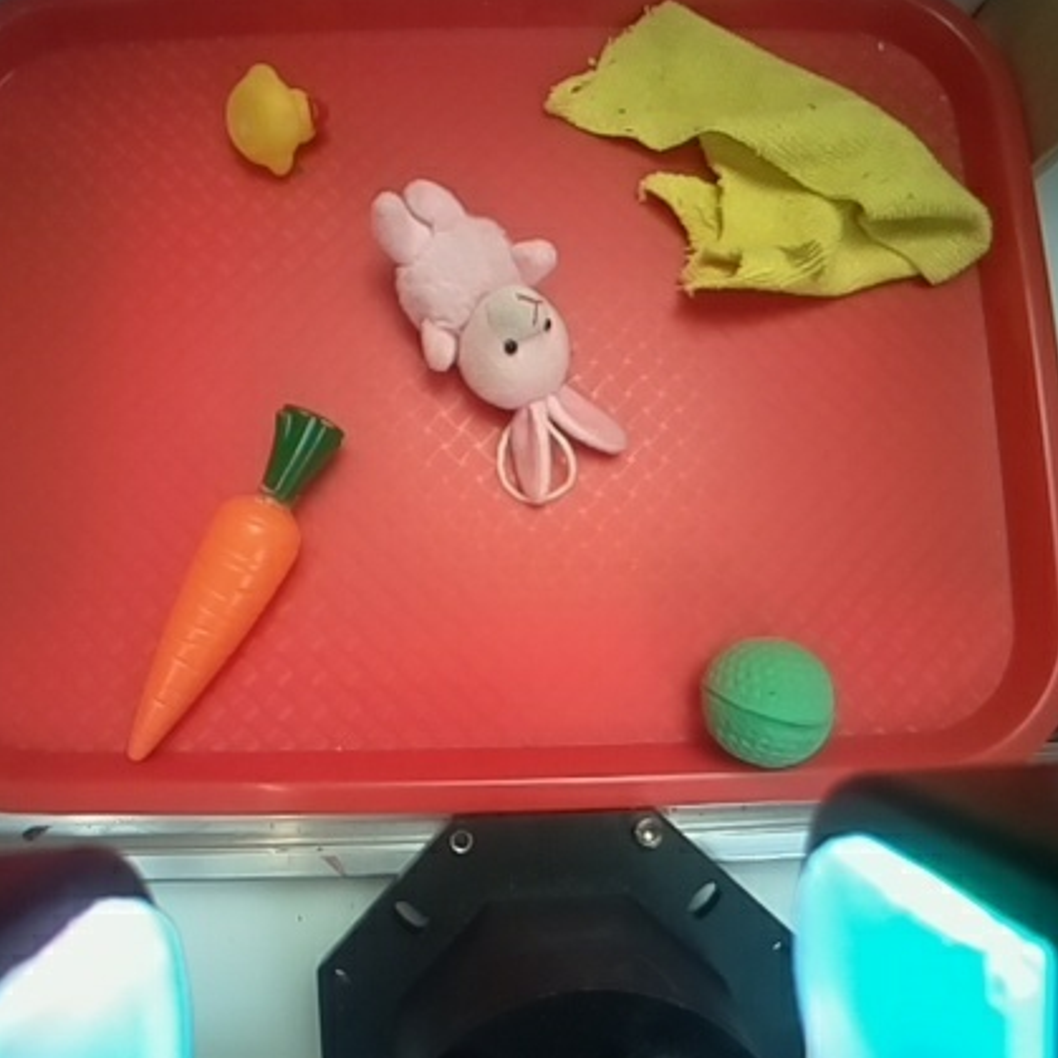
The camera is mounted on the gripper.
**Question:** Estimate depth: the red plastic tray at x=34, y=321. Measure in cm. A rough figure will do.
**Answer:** about 29 cm

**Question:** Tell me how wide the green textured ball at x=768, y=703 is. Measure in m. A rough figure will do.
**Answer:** about 0.04 m

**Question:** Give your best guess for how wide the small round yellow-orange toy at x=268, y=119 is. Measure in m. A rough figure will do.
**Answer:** about 0.03 m

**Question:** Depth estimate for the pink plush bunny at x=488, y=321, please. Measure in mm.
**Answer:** about 265 mm

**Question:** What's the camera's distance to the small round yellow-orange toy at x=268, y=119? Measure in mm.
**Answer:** about 281 mm

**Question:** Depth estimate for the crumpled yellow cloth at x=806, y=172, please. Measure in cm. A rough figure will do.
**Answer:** about 30 cm

